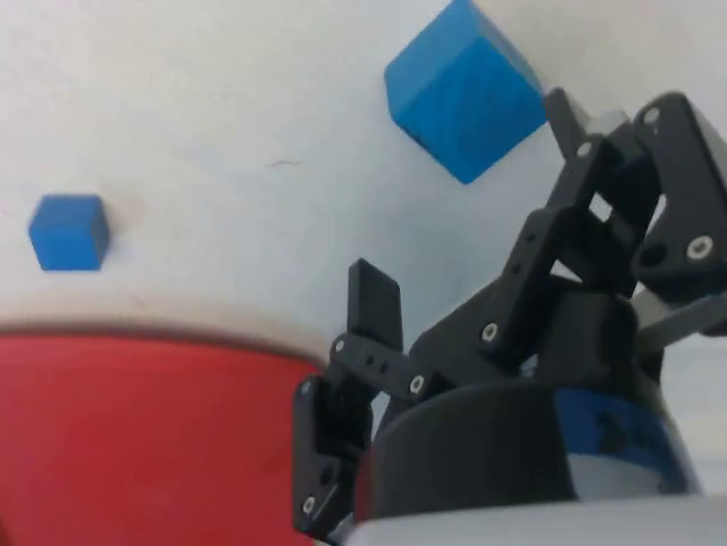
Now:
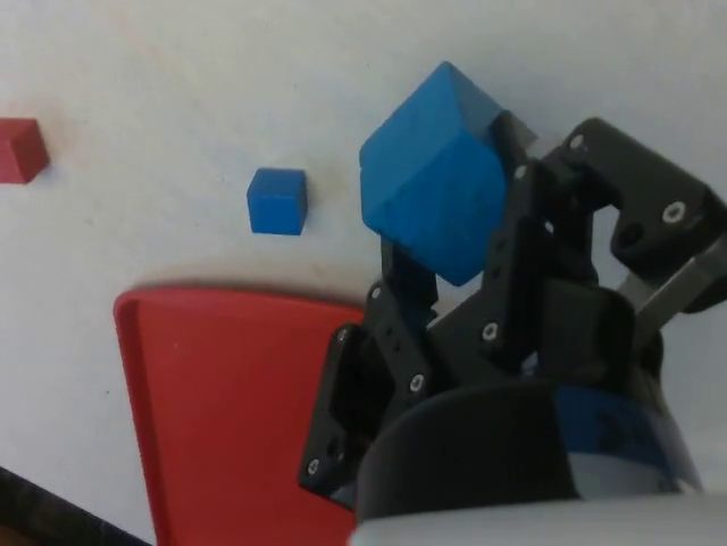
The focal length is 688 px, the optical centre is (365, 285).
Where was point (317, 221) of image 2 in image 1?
[125, 250]
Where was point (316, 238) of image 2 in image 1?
[125, 269]
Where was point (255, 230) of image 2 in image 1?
[46, 267]
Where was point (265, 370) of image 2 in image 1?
[94, 411]
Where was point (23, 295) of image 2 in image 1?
out of view
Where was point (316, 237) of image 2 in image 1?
[124, 267]
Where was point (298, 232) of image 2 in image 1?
[98, 265]
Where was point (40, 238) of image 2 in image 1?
out of view
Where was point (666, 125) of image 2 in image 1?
hidden
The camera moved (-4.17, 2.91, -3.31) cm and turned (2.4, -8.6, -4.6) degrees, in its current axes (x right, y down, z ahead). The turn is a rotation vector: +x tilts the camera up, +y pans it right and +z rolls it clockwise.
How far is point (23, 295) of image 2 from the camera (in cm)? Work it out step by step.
In image 1: out of view, so can't triangulate
Depth ≈ 50.4 cm
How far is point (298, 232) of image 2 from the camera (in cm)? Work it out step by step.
In image 1: (98, 265)
Lens distortion: small
Without the rotation = (98, 265) rotated by (-2.4, 8.6, 4.6) degrees = (212, 278)
Parallax in x = 212 - 298 = -86 px
Pixels from centre = 212 - 365 = -153 px
Depth = (focal length · move right - pixels from centre · move ahead) / parallax = (688 · (-4.17) - (-153) · (-3.31)) / (-86) = (-2868.96 - 506.43) / (-86) = -3375.39 / (-86) = 39.2 cm
